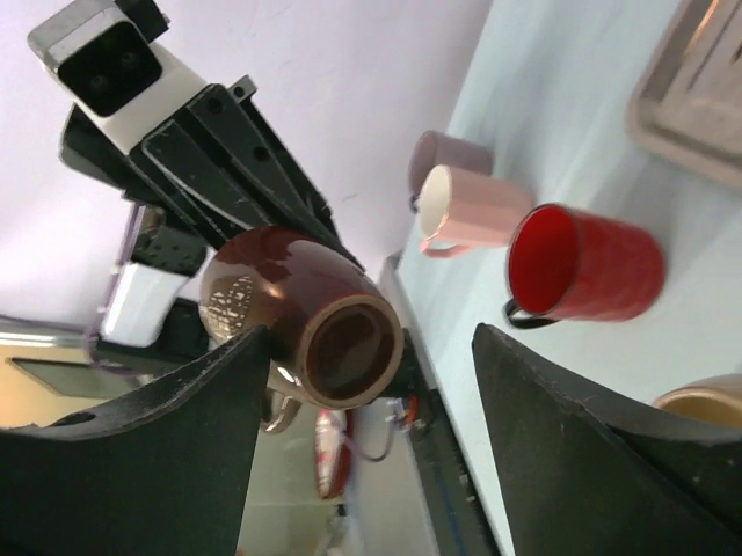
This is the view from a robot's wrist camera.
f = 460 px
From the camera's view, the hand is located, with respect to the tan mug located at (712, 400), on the left.
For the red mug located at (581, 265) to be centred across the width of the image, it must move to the left.
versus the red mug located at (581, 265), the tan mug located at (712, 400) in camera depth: closer
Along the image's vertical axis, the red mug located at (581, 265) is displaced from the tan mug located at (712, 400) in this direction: up.
